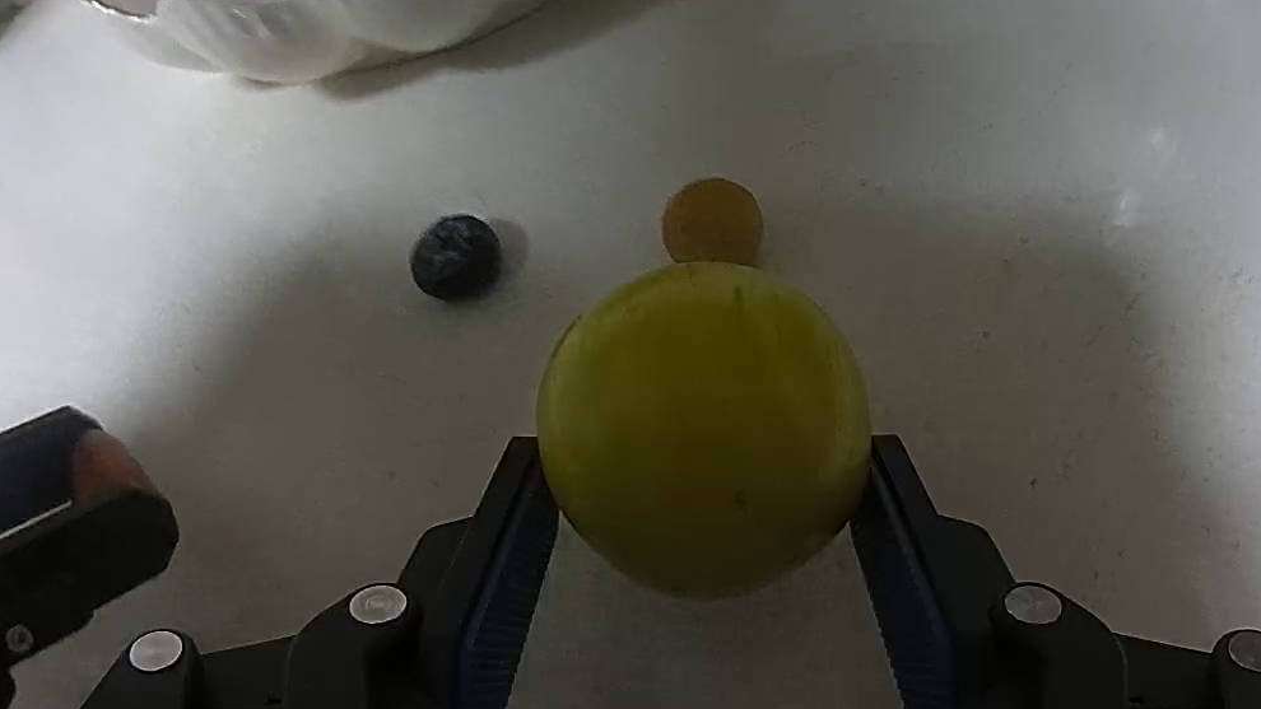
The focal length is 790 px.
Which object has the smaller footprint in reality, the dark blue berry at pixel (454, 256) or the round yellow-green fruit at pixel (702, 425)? The dark blue berry.
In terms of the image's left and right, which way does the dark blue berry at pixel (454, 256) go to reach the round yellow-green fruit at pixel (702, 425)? Right.
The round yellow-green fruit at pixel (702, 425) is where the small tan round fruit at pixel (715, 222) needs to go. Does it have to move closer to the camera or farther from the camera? Closer.
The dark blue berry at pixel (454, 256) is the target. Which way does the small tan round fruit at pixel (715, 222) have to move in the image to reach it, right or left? Left.
